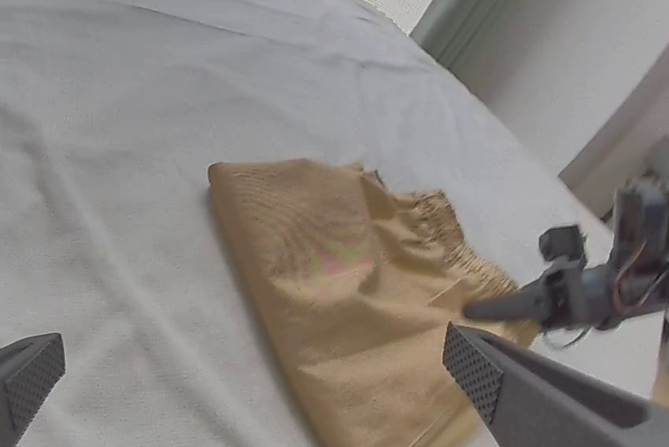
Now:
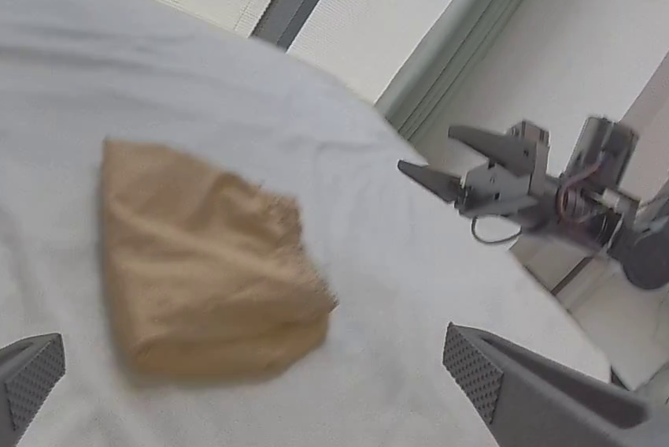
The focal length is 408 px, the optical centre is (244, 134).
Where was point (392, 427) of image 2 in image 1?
hidden
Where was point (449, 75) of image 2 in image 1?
[485, 2]
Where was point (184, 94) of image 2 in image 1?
[213, 12]
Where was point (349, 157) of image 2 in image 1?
[390, 78]
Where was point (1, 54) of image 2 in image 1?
out of view
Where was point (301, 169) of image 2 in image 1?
[342, 86]
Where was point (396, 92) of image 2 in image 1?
[430, 21]
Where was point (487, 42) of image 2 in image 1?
out of view
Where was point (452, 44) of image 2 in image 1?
out of view
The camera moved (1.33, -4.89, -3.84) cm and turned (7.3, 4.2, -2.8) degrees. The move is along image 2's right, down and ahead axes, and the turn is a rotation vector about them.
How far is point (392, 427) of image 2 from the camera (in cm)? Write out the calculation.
Match in image 1: hidden, so can't triangulate
Estimated depth ≈ 34.4 cm
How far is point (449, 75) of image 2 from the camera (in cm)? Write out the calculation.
Match in image 1: (485, 2)
Lens distortion: too large to triangulate
Estimated depth ≈ 191.5 cm
